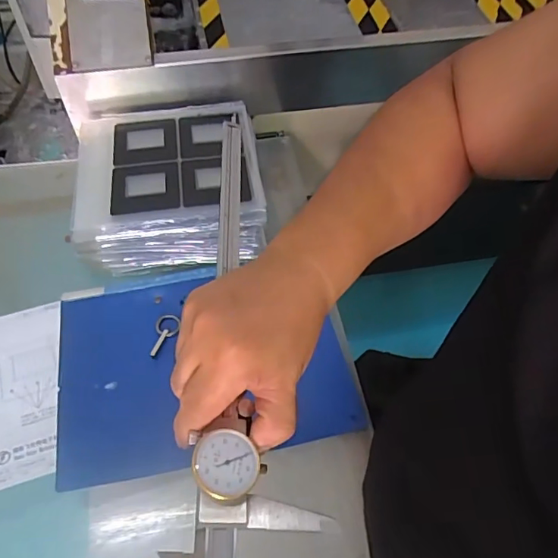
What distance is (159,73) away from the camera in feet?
2.238

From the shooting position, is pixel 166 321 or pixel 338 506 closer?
pixel 338 506

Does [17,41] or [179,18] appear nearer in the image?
[179,18]

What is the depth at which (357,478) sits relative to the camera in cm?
50.4

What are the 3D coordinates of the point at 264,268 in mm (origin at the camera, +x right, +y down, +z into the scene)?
(-9, -7, 316)

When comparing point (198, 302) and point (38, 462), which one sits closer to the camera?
point (198, 302)

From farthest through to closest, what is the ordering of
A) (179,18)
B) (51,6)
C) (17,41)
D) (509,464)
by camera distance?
(17,41), (179,18), (51,6), (509,464)

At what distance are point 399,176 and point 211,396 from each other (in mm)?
190

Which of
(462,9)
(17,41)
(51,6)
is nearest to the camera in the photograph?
(51,6)

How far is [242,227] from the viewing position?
0.608 meters

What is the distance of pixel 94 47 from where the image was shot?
2.227 feet

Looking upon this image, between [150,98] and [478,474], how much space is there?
2.110 feet

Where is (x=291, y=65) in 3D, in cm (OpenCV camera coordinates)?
(1.8, -30.6, 71.0)

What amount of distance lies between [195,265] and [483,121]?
40.3 centimetres

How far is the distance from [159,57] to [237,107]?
0.122 m

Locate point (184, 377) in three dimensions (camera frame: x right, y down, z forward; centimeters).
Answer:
(-5.5, 5.7, 28.7)

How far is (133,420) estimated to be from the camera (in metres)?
0.511

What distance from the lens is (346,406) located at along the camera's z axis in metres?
0.538

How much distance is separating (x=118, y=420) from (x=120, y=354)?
8.0 centimetres

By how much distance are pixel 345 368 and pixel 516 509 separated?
30.8cm

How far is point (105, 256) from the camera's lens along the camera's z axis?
2.007 ft

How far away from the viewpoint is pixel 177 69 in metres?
0.683

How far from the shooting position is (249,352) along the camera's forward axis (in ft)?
0.882
